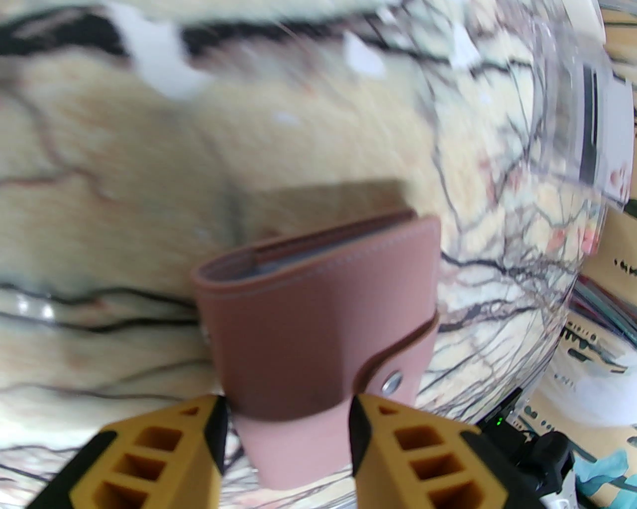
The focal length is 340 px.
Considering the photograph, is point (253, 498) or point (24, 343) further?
point (253, 498)

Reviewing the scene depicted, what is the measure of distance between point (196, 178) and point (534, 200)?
20.2cm

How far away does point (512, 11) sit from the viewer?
107mm

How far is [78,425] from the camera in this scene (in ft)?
0.26

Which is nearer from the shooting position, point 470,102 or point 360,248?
point 360,248

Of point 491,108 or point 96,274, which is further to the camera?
point 491,108

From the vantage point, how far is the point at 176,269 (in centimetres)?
8.0

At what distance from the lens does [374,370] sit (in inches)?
3.85

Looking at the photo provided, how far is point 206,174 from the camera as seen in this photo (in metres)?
0.08

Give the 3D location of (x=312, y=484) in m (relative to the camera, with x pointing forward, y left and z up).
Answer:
(0.154, -0.014, -0.140)

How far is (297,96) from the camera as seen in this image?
0.08 metres

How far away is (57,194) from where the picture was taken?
60 mm

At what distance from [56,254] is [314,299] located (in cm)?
6.4

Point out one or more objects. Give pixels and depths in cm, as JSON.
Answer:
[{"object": "card holder", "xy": [308, 318], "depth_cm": 7.9}]

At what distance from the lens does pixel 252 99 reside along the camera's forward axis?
7.4 centimetres

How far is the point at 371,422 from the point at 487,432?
1.179 feet

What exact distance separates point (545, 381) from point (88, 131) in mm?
759

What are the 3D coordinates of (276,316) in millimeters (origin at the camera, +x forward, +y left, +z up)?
(76, 3, -16)
